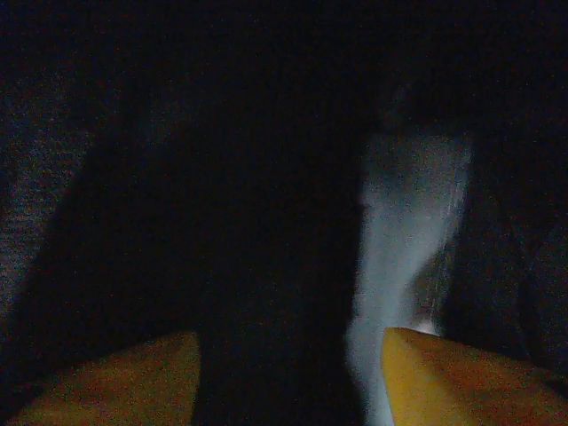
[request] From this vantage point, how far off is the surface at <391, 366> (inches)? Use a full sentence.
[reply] The camera sees the surface at <391, 366> at a depth of 3.3 in.
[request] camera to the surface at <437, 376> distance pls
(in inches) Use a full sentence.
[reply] The z-distance from the camera to the surface at <437, 376> is 2.6 in.
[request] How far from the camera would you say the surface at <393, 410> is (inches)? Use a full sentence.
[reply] The surface at <393, 410> appears at a camera distance of 3.3 in.
